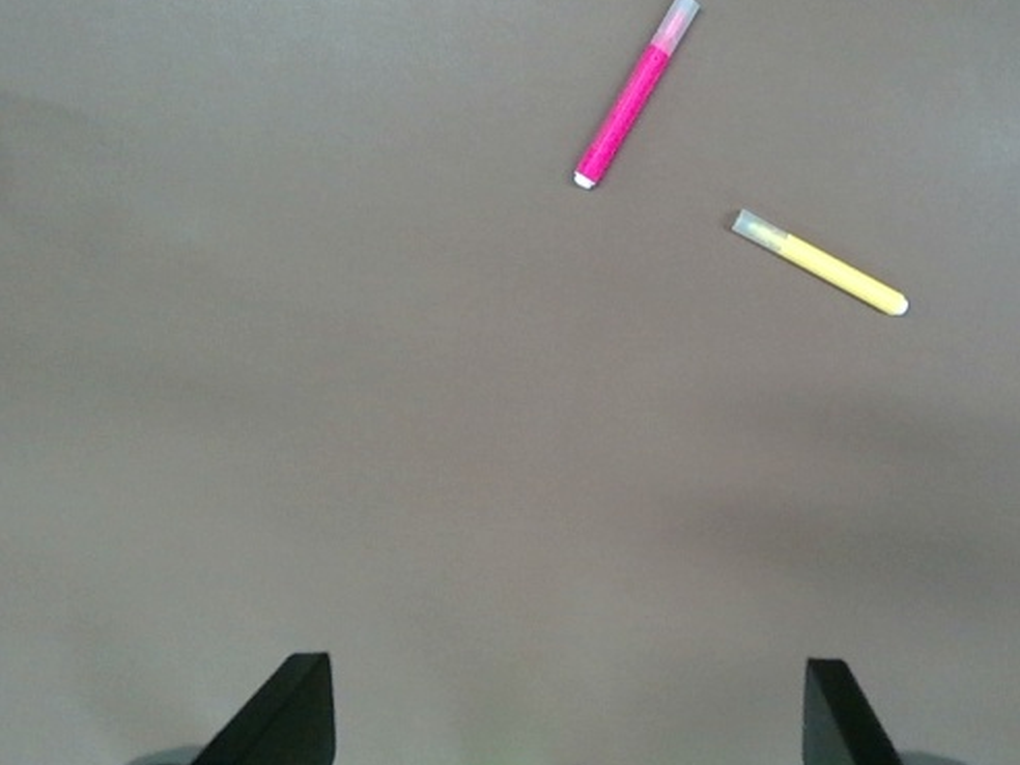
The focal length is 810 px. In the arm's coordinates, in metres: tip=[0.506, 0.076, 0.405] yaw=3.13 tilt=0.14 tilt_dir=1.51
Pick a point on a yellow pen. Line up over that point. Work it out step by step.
Yellow pen: at (747, 227)
Where the gripper would land: (613, 321)
Offset right in the image ≈ 0.091 m
Offset up in the image ≈ 0.064 m
Image right, in the arm's axes = (cos(yaw), sin(yaw)) = (cos(3.13), sin(3.13)) = (-1.000, 0.012)
Image up, in the arm's axes = (-sin(yaw), cos(yaw)) = (-0.012, -1.000)
Move = offset right × image right + offset up × image up = 0.091 × (-1.000, 0.012) + 0.064 × (-0.012, -1.000) = (-0.092, -0.063) m
New position = tip + move = (0.506, 0.076) + (-0.092, -0.063) = (0.414, 0.013) m
Distance to move = √((-0.092)² + (-0.063)²) = 0.112 m
Already lined up (within 0.02 m)? 0.112 ≥ 0.02, so no
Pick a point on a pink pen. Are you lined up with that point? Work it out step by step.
Pink pen: at (614, 129)
Where the gripper would land: (613, 321)
Offset right in the image ≈ 0.004 m
Offset up in the image ≈ 0.128 m
Image right, in the arm's axes = (cos(yaw), sin(yaw)) = (cos(3.13), sin(3.13)) = (-1.000, 0.012)
Image up, in the arm's axes = (-sin(yaw), cos(yaw)) = (-0.012, -1.000)
Move = offset right × image right + offset up × image up = 0.004 × (-1.000, 0.012) + 0.128 × (-0.012, -1.000) = (-0.006, -0.128) m
New position = tip + move = (0.506, 0.076) + (-0.006, -0.128) = (0.500, -0.052) m
Distance to move = √((-0.006)² + (-0.128)²) = 0.128 m
Lined up (within 0.02 m)? 0.128 ≥ 0.02, so no
